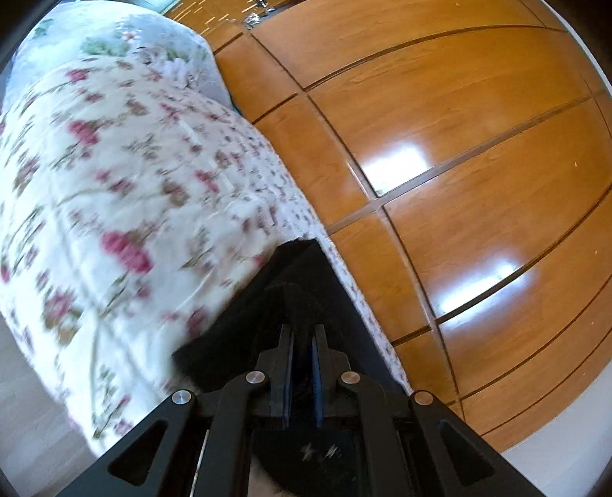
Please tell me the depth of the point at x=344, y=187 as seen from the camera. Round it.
24 inches
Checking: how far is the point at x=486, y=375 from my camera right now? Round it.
22 inches
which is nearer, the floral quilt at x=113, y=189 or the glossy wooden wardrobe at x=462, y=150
the floral quilt
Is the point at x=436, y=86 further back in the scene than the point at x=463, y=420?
no
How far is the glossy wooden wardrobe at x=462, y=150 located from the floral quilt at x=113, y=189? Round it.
28 inches
